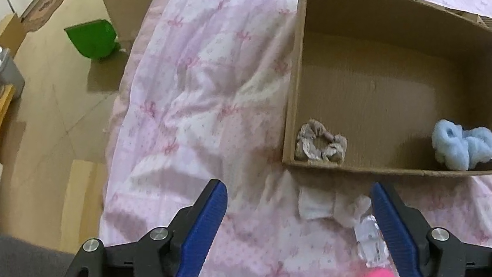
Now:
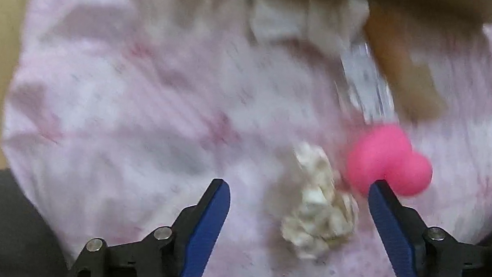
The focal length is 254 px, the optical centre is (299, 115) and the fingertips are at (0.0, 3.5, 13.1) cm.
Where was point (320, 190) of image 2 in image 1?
out of view
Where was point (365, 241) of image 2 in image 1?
out of view
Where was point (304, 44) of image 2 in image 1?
[331, 220]
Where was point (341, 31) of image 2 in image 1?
[354, 215]
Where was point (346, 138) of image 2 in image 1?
[354, 275]
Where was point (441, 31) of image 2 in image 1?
[429, 193]
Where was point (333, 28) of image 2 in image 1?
[349, 213]
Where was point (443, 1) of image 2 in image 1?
[432, 175]
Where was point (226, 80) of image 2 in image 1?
[282, 242]
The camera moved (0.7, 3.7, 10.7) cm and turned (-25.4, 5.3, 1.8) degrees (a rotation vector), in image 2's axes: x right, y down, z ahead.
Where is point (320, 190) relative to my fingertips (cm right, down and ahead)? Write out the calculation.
Match in image 1: out of view, so can't triangulate
Depth by eye ~ 11.9 cm
Right of the camera ~ 1.0 cm
Down from the camera ~ 3.7 cm
Offset = (right, down, depth) - fingertips = (1.0, 3.7, 11.9) - (0.0, 3.5, 13.1) = (1.0, 0.2, -1.2) cm
If I closed now, would that point be between the fingertips? yes
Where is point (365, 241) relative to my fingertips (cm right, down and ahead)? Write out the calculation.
Match in image 1: out of view, so can't triangulate
Depth by eye ~ 14.0 cm
Right of the camera ~ 4.1 cm
Down from the camera ~ 7.8 cm
Offset = (right, down, depth) - fingertips = (4.1, 7.8, 14.0) - (0.0, 3.5, 13.1) = (4.1, 4.3, 0.9) cm
If I closed now, would that point be between the fingertips? no
